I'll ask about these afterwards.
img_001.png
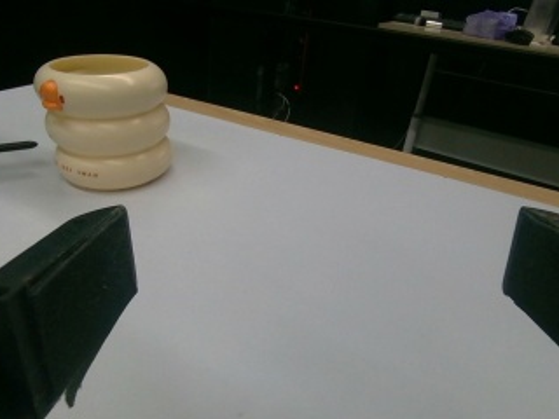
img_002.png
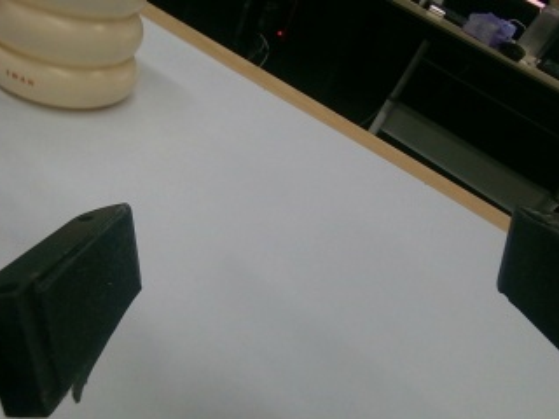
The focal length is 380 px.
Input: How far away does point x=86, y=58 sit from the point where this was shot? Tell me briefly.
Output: Roughly 0.247 m.
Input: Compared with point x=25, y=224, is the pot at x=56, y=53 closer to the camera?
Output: No
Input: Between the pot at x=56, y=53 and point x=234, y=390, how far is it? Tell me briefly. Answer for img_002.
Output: Straight line: 0.224 m.
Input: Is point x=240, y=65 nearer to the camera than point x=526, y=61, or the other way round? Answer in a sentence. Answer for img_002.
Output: Point x=240, y=65 is closest.
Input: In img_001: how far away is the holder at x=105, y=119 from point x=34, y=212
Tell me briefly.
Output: approx 0.092 m
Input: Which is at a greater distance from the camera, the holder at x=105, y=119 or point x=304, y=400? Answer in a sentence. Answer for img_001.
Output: The holder at x=105, y=119, it's more distant.
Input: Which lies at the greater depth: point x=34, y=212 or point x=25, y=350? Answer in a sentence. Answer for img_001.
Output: Point x=34, y=212 sits farther back.
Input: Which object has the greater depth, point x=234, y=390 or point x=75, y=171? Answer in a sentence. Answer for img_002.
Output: Point x=75, y=171 is more distant.
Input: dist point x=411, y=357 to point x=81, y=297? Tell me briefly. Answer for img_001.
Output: About 0.186 m apart.
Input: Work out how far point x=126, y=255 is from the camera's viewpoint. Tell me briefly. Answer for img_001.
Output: Looks like 0.085 m.
